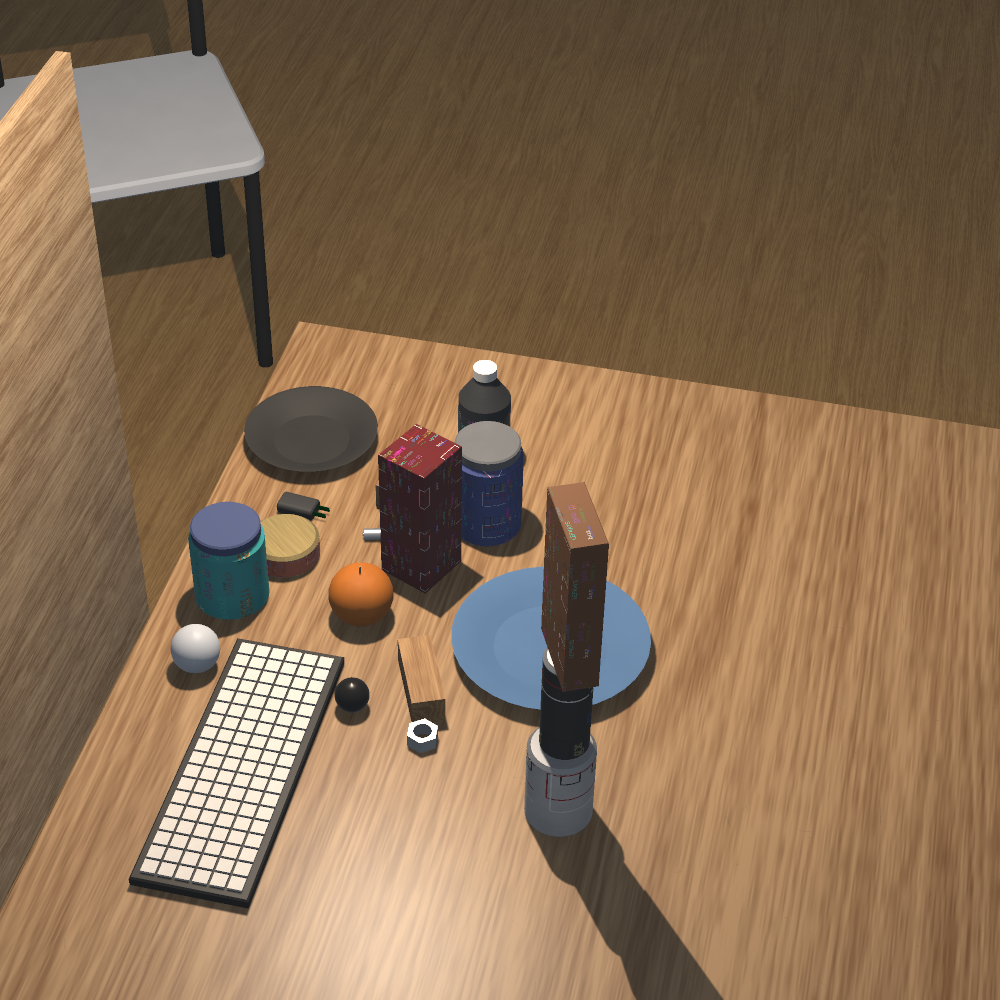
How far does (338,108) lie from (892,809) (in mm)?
2752

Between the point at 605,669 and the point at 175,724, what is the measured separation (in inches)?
19.52

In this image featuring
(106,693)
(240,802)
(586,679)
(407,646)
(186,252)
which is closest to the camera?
(586,679)

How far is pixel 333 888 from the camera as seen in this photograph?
6.888 feet

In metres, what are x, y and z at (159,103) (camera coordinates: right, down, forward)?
(-0.619, -0.721, 3.653)

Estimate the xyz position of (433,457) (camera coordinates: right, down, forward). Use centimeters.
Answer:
(-7.7, -4.9, 232.9)

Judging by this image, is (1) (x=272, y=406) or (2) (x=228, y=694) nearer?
(2) (x=228, y=694)

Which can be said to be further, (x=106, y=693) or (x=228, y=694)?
(x=106, y=693)

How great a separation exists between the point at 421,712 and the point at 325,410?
56.4 cm

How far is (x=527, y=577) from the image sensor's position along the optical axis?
7.956 feet

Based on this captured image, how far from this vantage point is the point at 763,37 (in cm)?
480.0

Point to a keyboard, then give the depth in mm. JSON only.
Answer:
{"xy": [238, 774], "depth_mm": 2190}

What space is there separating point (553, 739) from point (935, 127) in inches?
111.26

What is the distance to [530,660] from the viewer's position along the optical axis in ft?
7.684

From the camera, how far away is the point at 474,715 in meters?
2.282

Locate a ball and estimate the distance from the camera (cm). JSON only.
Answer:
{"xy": [195, 648], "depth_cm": 228.6}

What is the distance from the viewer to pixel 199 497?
3.547 m

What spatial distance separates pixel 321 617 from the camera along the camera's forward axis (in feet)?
7.855

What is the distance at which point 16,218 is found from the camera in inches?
100.40
